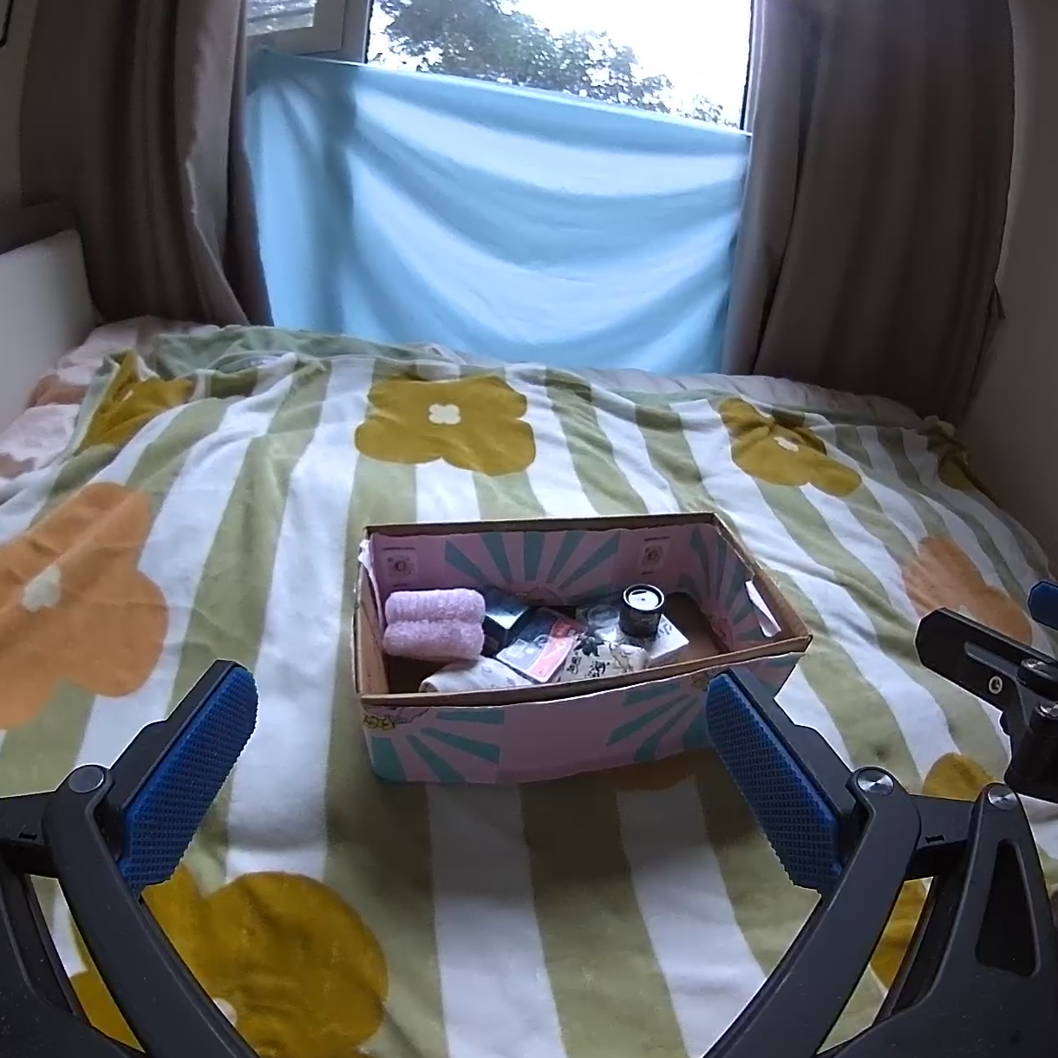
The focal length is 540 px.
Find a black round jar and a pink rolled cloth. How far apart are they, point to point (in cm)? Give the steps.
Black round jar: at (643, 606), depth ≈ 41.7 cm
Pink rolled cloth: at (435, 631), depth ≈ 38.7 cm
Gap in the image plane ≈ 16.5 cm
Depth gap = 41.7 − 38.7 = 3.0 cm
Total distance = √(gap in the image plane² + depth gap²) = √(16.5² + 3.0²) = 16.8 cm
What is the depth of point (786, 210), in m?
0.817
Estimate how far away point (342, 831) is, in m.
0.313
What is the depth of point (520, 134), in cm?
89.4
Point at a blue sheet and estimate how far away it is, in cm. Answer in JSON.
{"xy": [509, 220], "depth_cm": 100.9}
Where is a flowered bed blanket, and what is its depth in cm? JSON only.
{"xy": [223, 524], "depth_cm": 48.6}
